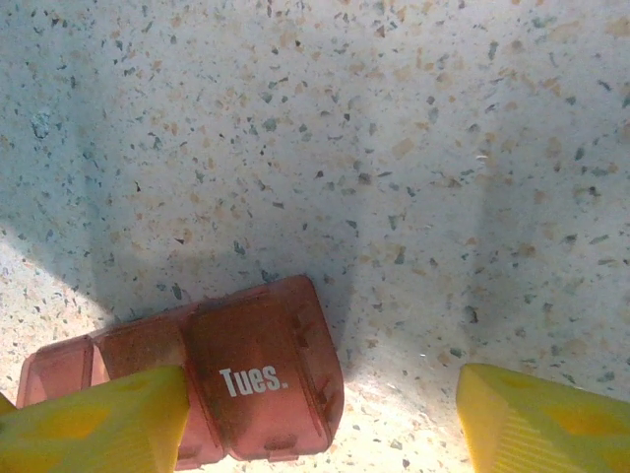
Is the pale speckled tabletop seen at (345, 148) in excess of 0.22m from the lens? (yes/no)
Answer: no
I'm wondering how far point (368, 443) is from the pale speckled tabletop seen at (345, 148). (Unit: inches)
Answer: about 3.2in
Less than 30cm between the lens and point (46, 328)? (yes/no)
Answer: yes
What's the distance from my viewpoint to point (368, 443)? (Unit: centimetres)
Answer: about 10.6cm
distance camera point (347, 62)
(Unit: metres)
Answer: about 0.093m
